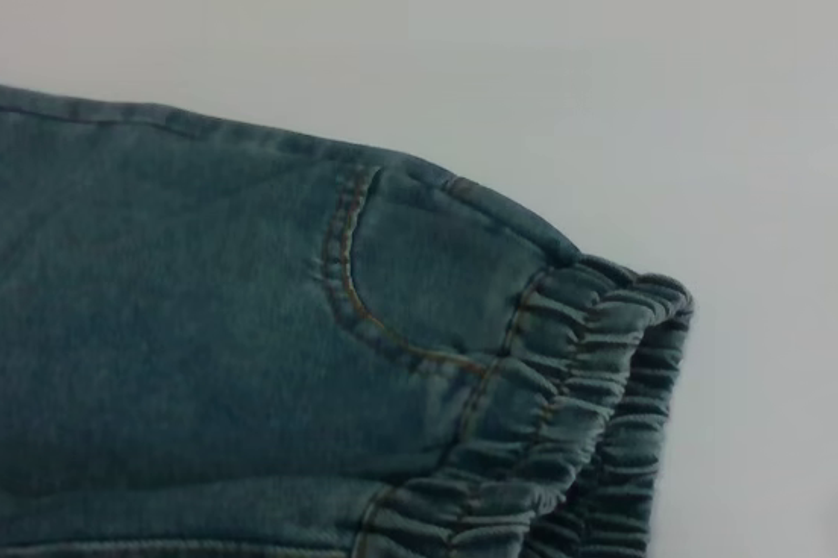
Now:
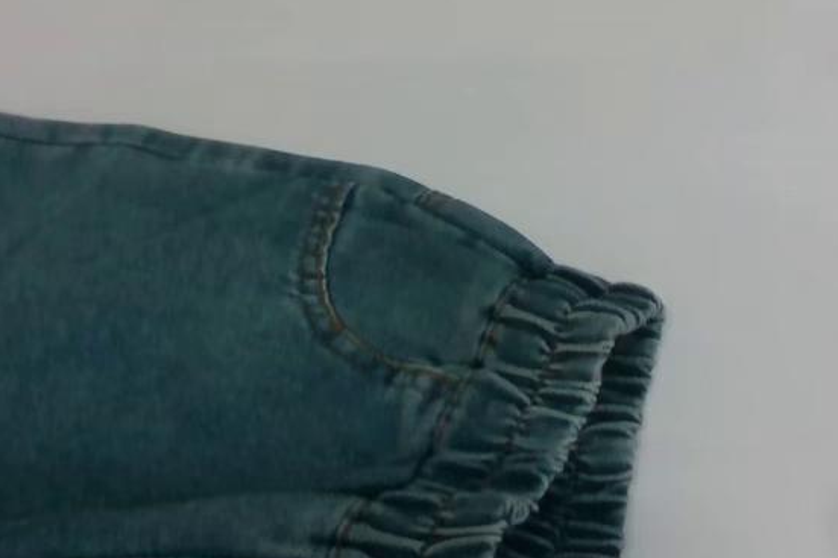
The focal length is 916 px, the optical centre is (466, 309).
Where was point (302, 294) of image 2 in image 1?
[326, 279]
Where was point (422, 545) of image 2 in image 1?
[449, 533]
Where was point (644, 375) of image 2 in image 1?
[671, 368]
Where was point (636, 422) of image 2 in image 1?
[663, 415]
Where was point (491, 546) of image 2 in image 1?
[518, 536]
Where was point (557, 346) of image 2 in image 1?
[586, 336]
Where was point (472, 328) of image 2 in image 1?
[499, 316]
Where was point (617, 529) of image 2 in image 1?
[642, 523]
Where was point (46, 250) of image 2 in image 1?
[68, 228]
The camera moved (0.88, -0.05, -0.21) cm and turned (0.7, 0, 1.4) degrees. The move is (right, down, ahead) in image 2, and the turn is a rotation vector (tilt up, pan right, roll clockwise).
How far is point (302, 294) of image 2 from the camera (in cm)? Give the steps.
In image 1: (326, 279)
Lens distortion: small
Corrected for the turn = (326, 279) rotated by (-0.7, 0, -1.4) degrees = (325, 294)
Disparity in x = 325 − 302 = 23 px
Pixels from centre = 325 − 466 = -141 px
Depth = (focal length × move right − pixels from centre × move ahead) ÷ disparity = (916 × 0.88 − (-141) × (-0.21)) ÷ 23 = (806.08 − 29.61) ÷ 23 = 776.47 ÷ 23 = 33.8 cm
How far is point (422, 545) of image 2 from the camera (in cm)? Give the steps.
In image 1: (449, 533)
Lens distortion: small
Corrected for the turn = (449, 533) rotated by (-0.7, 0, -1.4) degrees = (455, 545)
Disparity in x = 455 − 422 = 33 px
Pixels from centre = 455 − 466 = -11 px
Depth = (focal length × move right − pixels from centre × move ahead) ÷ disparity = (916 × 0.88 − (-11) × (-0.21)) ÷ 33 = (806.08 − 2.31) ÷ 33 = 803.77 ÷ 33 = 24.4 cm
